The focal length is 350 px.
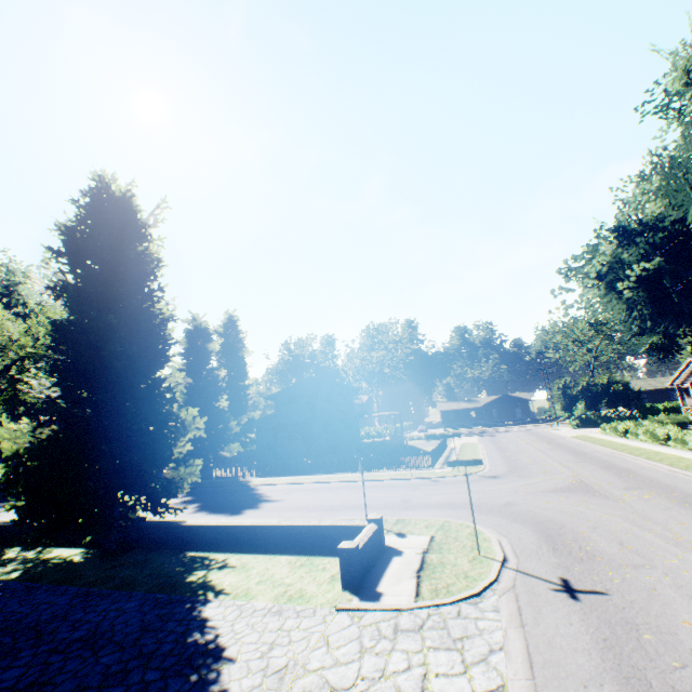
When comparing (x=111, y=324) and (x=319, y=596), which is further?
(x=111, y=324)

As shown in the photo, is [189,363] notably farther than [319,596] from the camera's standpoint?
Yes

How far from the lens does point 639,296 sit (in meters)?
18.8

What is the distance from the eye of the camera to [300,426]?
112 feet

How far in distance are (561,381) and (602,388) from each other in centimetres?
500

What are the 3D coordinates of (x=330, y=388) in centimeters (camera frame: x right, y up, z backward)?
(-204, -555, -4500)

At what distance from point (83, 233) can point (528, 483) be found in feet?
76.8

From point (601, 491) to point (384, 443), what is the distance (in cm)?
3005

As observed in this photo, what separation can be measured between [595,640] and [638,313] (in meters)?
20.2

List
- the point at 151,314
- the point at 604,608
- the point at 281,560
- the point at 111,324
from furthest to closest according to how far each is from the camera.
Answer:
the point at 151,314, the point at 111,324, the point at 281,560, the point at 604,608

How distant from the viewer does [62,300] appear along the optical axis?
14.8 m

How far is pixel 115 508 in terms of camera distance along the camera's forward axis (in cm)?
1346

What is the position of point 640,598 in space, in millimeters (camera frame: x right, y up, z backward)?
(5815, -4982, -6828)

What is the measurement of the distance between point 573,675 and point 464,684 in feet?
5.27

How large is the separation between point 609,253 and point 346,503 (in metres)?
22.0

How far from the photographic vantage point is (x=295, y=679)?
5.58m

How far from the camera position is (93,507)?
12.2 metres

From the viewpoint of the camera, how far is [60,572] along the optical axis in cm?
1155

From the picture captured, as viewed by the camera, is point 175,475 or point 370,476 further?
point 370,476

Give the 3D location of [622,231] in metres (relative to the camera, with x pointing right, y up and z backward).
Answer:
(16.47, 6.80, -20.62)

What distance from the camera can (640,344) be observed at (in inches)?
974

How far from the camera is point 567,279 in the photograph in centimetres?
2541

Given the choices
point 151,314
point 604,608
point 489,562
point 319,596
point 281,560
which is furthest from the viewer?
point 151,314
